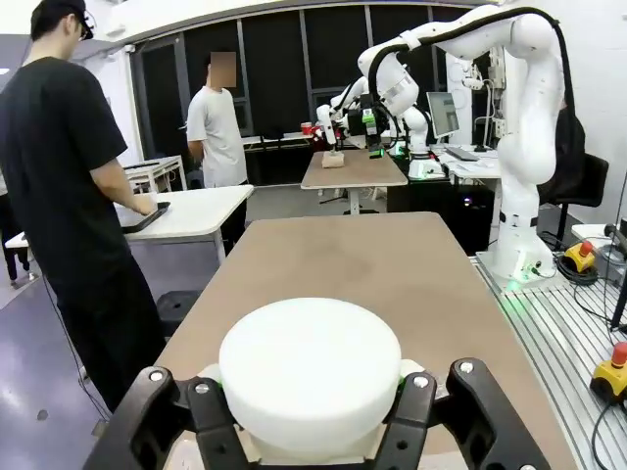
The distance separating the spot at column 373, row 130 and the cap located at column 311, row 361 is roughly 69.6 cm.
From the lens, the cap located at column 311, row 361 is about 9.6 cm away.
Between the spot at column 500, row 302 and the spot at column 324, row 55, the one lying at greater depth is the spot at column 324, row 55.
